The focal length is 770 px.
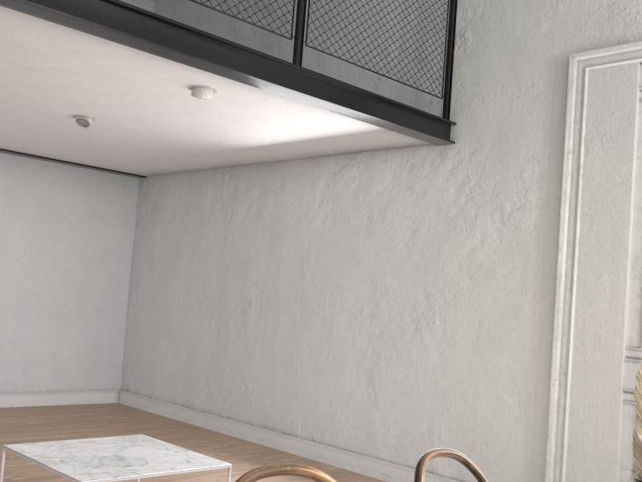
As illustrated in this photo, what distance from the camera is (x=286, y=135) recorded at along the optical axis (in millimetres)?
5671

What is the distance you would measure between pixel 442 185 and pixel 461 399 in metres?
1.50

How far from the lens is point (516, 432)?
4.93 m

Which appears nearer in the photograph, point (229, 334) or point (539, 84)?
point (539, 84)

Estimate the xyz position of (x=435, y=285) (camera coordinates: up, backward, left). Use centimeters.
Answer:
(-31, -549, -81)

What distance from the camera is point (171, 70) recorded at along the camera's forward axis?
421 centimetres

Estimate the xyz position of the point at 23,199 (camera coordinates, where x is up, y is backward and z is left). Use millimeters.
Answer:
(411, -7501, 2926)

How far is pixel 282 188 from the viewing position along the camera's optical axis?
22.1ft

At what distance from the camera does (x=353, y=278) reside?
238 inches

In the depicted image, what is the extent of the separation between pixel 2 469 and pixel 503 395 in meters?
3.05

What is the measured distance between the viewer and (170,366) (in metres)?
7.64

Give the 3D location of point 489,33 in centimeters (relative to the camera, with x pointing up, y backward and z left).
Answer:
(144, -540, -116)

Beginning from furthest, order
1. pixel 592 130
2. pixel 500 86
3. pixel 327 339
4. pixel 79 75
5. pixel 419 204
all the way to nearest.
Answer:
1. pixel 327 339
2. pixel 419 204
3. pixel 500 86
4. pixel 592 130
5. pixel 79 75

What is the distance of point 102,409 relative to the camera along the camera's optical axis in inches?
302

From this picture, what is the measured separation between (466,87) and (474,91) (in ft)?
0.26

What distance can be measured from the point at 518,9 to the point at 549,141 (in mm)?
964

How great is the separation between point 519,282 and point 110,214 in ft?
15.7

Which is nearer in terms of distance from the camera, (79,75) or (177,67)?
(177,67)

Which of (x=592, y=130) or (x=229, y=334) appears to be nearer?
(x=592, y=130)

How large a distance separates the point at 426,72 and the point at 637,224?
1961 mm

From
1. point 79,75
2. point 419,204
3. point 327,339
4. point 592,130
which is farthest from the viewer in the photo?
point 327,339

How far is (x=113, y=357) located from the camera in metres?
8.20

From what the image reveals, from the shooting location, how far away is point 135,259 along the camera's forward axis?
8305mm
